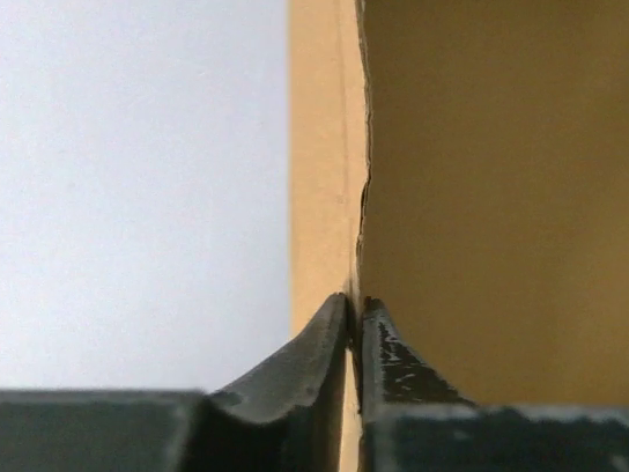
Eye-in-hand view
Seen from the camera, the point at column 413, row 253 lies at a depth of 8 inches.
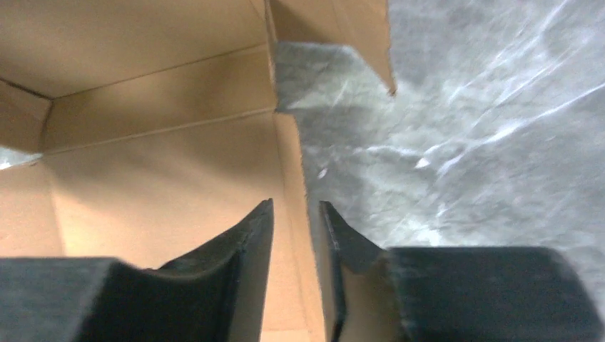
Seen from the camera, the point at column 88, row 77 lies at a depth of 11 inches.
